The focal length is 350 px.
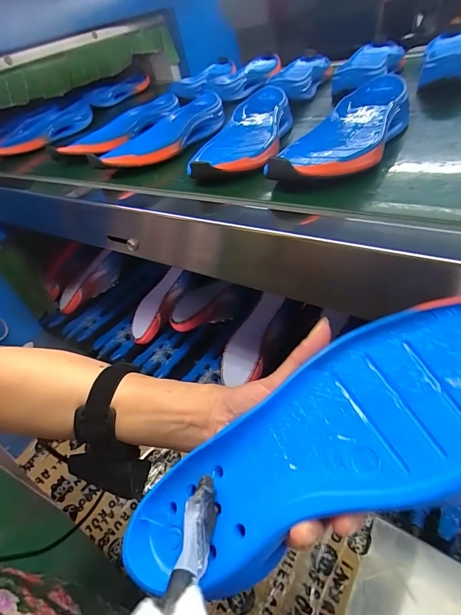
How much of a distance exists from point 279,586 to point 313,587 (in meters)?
0.040

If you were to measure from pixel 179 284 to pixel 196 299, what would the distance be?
14.3cm

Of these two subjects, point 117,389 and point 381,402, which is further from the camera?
point 117,389

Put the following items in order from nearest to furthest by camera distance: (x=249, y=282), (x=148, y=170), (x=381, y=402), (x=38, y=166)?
(x=381, y=402) → (x=249, y=282) → (x=148, y=170) → (x=38, y=166)

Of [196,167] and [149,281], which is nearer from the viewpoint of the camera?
[196,167]

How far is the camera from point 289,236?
1.033ft

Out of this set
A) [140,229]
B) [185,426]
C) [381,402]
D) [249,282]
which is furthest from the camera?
[140,229]

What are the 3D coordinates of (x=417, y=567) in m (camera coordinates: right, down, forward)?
(0.225, 0.313, 0.427)

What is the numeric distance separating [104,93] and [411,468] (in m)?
1.082

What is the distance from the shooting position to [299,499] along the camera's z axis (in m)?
0.205

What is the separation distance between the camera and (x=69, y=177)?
22.30 inches

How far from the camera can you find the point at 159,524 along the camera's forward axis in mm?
242

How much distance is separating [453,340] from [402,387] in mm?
38

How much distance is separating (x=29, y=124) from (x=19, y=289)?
1.249 ft

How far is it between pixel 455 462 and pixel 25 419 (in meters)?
0.311

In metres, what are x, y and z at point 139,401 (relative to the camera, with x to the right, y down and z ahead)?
(-0.076, 0.079, 0.297)

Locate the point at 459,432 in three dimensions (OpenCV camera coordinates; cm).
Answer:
(11.9, 6.5, 18.5)

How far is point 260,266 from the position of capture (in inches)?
14.20

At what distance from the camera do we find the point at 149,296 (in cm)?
88.1

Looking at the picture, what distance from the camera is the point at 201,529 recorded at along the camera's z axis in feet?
0.696

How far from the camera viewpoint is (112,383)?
30.9 cm

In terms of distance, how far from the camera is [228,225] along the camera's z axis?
350 mm

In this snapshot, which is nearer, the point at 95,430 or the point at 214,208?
the point at 95,430
